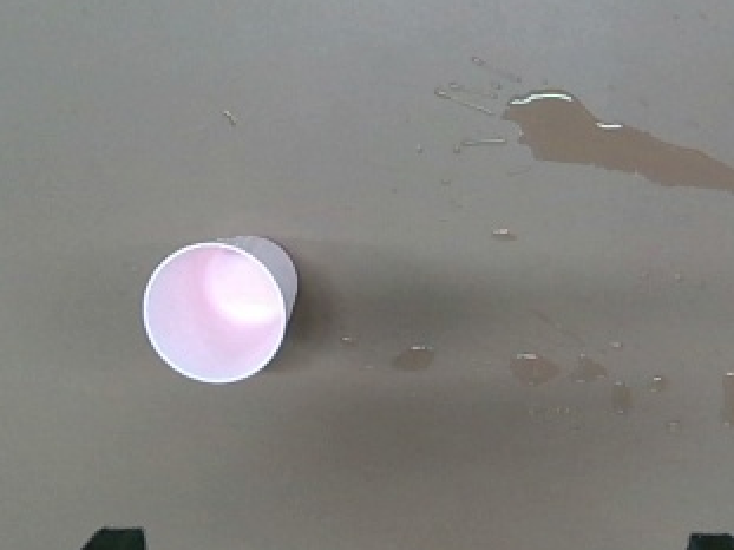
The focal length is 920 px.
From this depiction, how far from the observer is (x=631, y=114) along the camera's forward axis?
53.0 centimetres

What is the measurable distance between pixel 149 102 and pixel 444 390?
9.94 inches

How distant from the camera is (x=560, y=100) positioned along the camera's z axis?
533 millimetres

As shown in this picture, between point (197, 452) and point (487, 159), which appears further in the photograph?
point (197, 452)

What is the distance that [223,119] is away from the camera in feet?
1.839

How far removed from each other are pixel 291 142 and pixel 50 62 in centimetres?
15.1

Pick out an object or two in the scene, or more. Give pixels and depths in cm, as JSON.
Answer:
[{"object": "cup", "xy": [218, 310], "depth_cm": 57.1}]

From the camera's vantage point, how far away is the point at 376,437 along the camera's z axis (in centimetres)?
59.4

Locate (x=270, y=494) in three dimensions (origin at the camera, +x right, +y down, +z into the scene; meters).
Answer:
(-0.060, 0.140, 0.610)

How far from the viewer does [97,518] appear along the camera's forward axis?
62.8cm

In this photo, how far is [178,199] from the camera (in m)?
0.575

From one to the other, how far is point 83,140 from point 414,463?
28.6 cm

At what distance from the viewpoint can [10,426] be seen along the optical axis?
62.0cm

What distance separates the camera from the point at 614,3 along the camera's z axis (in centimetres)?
51.7

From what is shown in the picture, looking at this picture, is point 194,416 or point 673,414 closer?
point 673,414

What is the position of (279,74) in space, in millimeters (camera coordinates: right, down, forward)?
(-51, -121, 551)

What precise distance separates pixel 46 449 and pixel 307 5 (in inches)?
12.93
